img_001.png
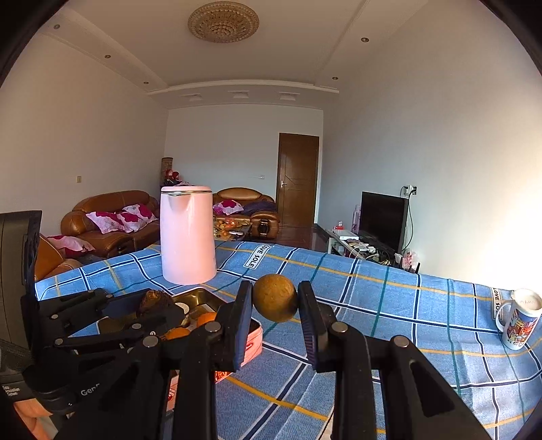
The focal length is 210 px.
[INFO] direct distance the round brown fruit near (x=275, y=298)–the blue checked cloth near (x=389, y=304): 1 foot
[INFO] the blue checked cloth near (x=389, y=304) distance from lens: 1 foot
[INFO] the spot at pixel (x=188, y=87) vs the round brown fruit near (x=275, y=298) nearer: The round brown fruit near (x=275, y=298)
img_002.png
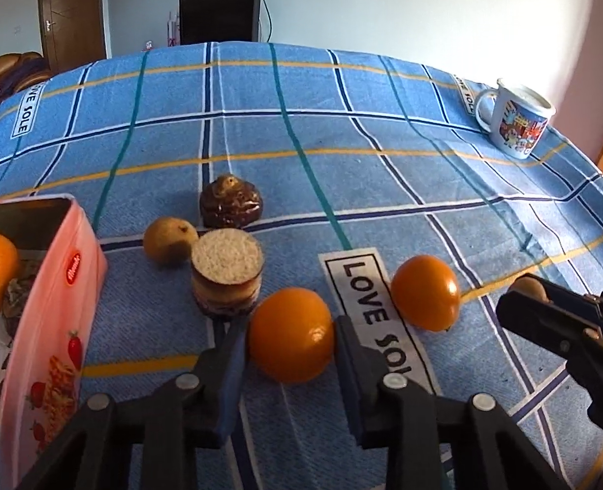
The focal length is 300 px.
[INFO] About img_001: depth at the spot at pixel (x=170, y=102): 11 feet
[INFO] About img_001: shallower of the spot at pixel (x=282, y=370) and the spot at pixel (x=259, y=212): The spot at pixel (x=282, y=370)
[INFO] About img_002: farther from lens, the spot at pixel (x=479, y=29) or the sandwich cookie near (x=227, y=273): The spot at pixel (x=479, y=29)
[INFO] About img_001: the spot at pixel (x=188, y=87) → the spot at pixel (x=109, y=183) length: 7 feet
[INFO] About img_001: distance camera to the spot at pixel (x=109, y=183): 8 feet
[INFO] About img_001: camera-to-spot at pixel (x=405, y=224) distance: 4 feet
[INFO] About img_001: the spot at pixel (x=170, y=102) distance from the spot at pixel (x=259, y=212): 10 feet
